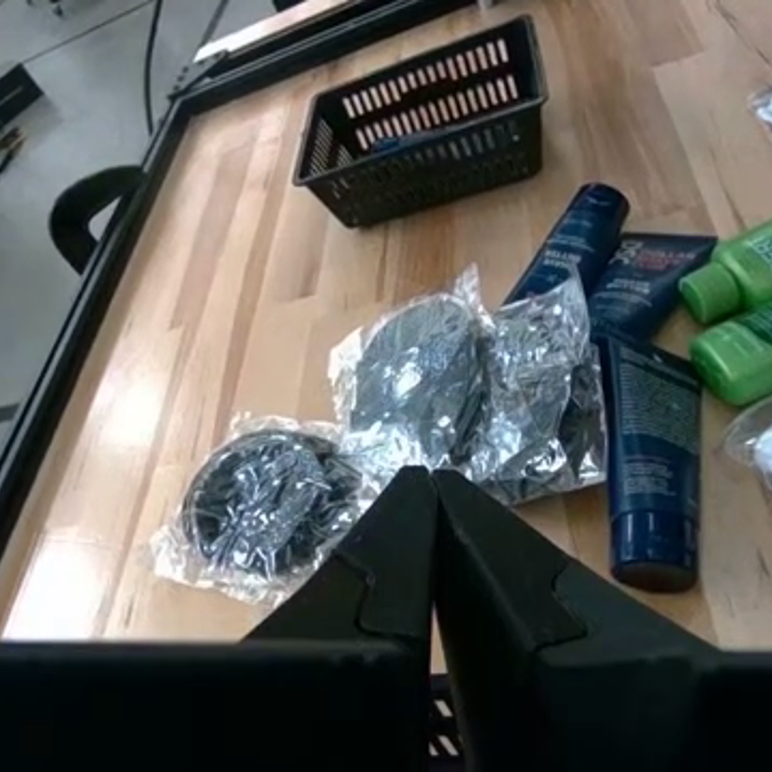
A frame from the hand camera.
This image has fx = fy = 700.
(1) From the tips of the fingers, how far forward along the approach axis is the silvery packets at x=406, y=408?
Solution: Approximately 7.9 in
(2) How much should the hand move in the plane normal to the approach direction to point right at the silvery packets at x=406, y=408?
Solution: Right 0.3 in / down 2.4 in
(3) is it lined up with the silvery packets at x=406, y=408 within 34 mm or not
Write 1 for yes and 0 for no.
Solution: 0
